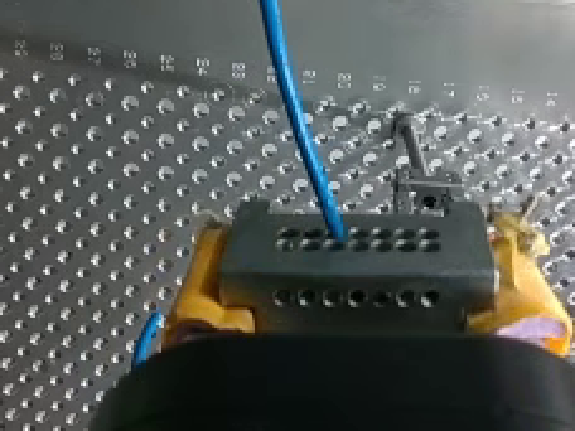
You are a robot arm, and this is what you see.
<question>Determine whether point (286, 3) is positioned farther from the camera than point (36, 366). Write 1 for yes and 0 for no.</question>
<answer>0</answer>
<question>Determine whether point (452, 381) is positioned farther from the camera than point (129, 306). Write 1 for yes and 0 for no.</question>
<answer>0</answer>
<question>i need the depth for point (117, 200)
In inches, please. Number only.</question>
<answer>18.3</answer>
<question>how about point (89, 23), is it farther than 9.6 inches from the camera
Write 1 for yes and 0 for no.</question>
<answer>1</answer>
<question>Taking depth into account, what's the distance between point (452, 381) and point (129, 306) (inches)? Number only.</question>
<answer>16.9</answer>
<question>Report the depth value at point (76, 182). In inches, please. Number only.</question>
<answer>18.3</answer>
